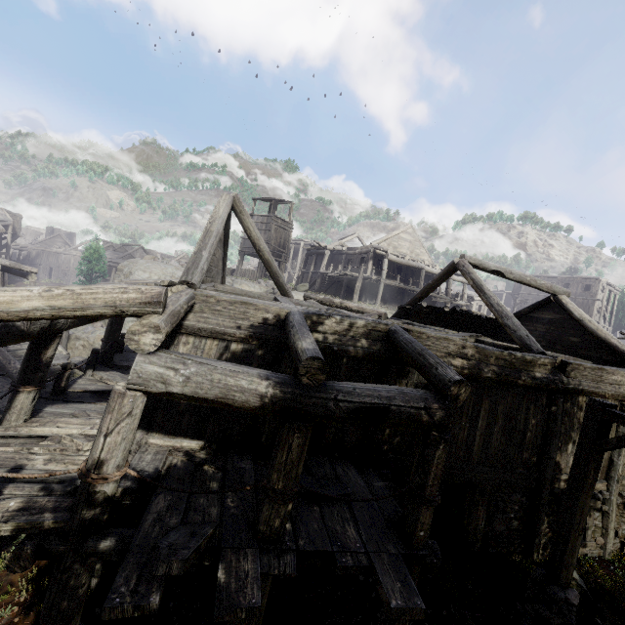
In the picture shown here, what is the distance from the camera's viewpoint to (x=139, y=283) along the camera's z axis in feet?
26.1

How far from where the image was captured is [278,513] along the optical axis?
4281 mm

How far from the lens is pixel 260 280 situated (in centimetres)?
2642

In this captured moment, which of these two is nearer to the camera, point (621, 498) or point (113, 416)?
point (113, 416)

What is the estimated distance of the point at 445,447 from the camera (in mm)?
4762

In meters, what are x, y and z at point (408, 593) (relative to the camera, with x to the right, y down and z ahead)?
(1.24, 3.62, 4.03)

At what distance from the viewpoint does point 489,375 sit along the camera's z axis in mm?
7477

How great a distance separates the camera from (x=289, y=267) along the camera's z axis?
5325 cm

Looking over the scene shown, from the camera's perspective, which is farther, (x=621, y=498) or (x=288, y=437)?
(x=621, y=498)

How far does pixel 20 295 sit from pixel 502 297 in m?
83.8

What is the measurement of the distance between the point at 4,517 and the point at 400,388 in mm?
5305

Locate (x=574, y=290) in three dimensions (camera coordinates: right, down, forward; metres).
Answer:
(35.90, -3.01, 42.78)

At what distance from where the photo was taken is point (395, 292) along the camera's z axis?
101 feet

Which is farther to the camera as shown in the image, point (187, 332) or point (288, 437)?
point (187, 332)

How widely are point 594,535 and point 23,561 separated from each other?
487 inches

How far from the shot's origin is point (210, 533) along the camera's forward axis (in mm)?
4023

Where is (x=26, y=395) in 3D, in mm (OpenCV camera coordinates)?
(-5327, 1539, 5828)

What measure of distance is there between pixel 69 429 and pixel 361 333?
5.96 metres

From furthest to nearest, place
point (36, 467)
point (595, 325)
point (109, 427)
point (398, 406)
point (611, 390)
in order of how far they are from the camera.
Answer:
1. point (595, 325)
2. point (611, 390)
3. point (36, 467)
4. point (398, 406)
5. point (109, 427)

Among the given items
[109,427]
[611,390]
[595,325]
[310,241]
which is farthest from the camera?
[310,241]

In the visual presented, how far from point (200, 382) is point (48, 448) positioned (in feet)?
12.7

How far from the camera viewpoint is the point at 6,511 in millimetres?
3822

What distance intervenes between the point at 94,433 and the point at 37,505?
2.13 metres
